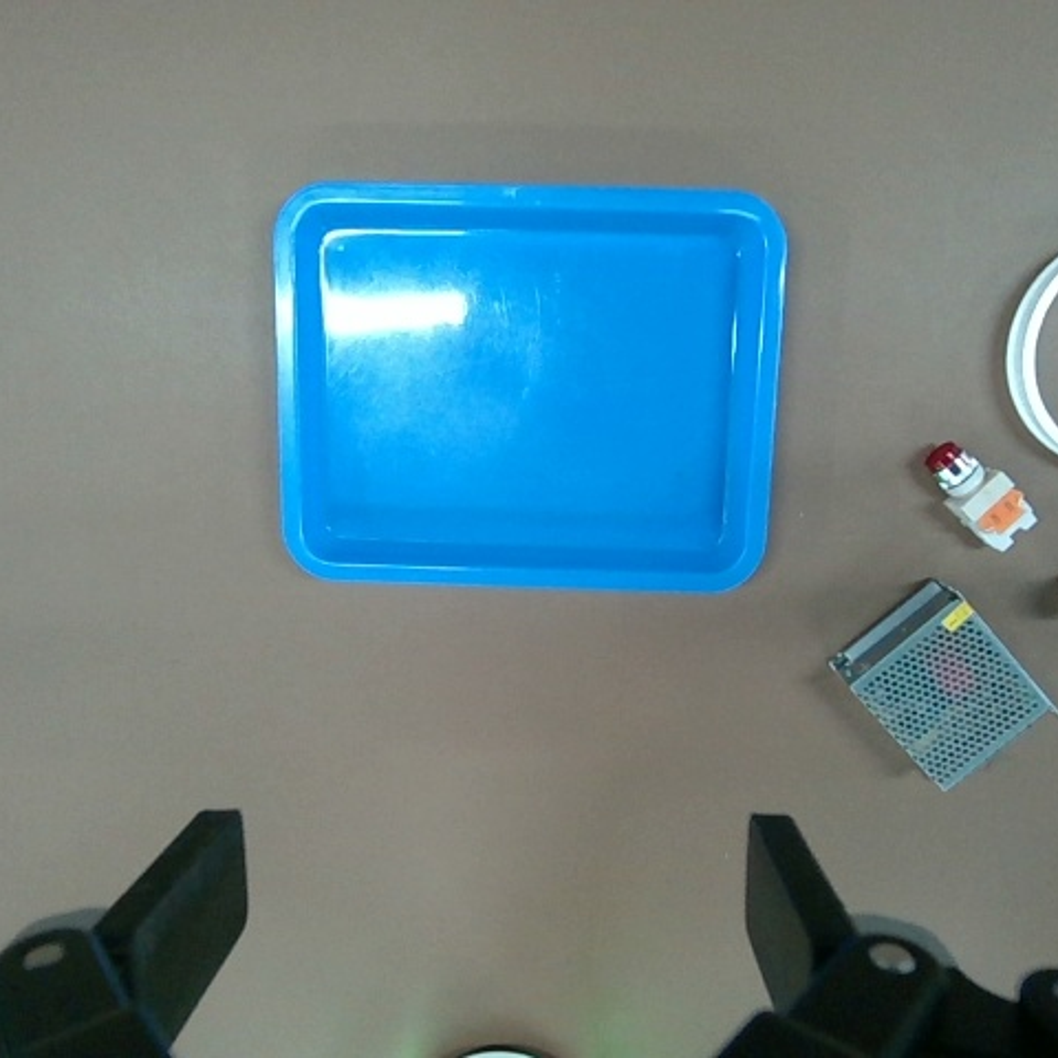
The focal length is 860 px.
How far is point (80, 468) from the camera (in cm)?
61.4
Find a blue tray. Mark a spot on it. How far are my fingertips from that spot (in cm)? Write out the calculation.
Where the fingertips would meet: at (495, 861), depth ≈ 16.4 cm
Blue tray: at (530, 373), depth ≈ 59.5 cm
Ahead = object depth - fingertip depth = 59.5 - 16.4 = 43.1 cm
Right of the fingertips ≈ -0.3 cm
Down from the fingertips ≈ -17.7 cm
Straight-line distance = √(ahead² + right² + down²) = √(43.1² + (-0.3)² + (-17.7)²) = 46.6 cm
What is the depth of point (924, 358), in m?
0.589
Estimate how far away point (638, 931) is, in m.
0.676
